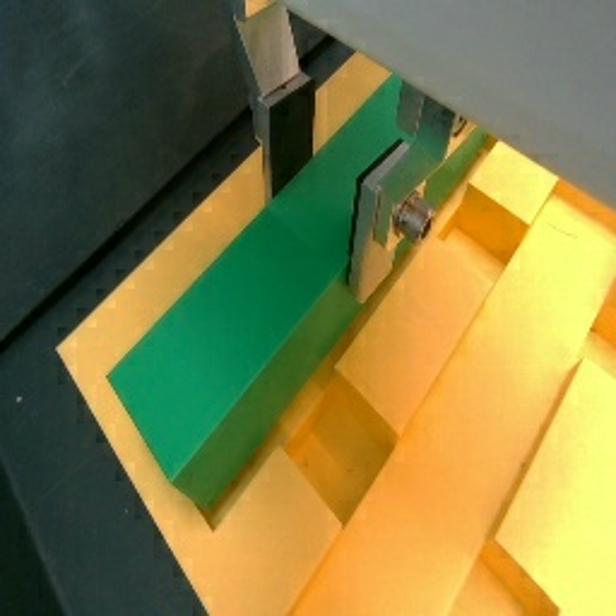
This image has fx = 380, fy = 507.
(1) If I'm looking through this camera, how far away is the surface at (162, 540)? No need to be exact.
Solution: Approx. 18 centimetres.
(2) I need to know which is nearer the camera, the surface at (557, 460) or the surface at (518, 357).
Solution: The surface at (557, 460).
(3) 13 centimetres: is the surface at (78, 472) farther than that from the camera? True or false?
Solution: True.
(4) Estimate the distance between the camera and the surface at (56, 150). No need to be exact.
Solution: Approx. 24 centimetres.
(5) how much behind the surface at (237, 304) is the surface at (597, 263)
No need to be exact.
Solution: Approx. 5 centimetres.
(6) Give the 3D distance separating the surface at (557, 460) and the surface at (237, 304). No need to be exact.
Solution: Approx. 12 centimetres.
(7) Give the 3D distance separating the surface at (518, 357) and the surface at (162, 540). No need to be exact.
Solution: Approx. 18 centimetres.
